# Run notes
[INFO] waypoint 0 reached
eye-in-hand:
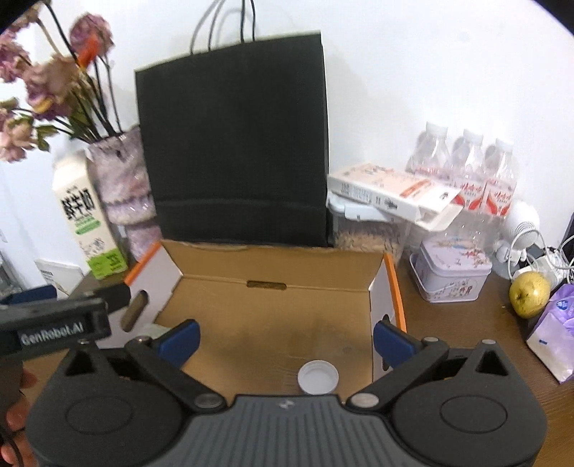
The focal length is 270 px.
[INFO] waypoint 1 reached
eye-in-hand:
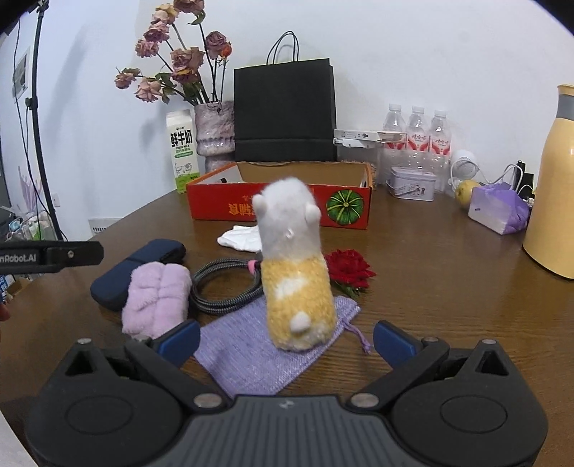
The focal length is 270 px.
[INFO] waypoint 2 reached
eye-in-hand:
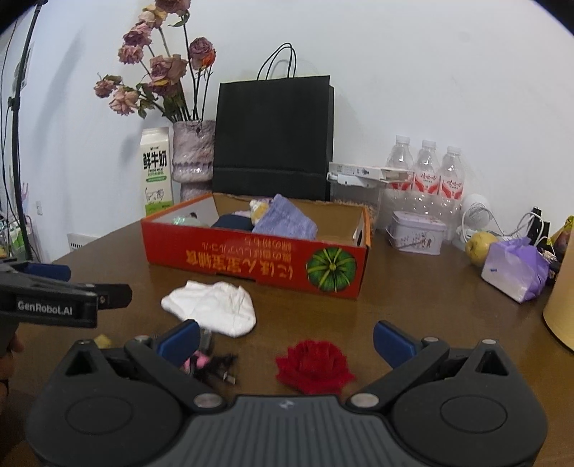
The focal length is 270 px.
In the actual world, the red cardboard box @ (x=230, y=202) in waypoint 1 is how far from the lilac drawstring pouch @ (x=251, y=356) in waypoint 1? Somewhere around 0.308 m.
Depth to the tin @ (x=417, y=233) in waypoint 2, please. Depth: 0.461 m.
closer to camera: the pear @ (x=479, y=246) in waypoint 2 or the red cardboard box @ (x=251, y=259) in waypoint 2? That's the red cardboard box.
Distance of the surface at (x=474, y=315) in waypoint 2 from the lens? Close to 0.282 m.
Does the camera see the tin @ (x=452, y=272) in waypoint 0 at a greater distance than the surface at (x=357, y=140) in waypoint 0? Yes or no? no
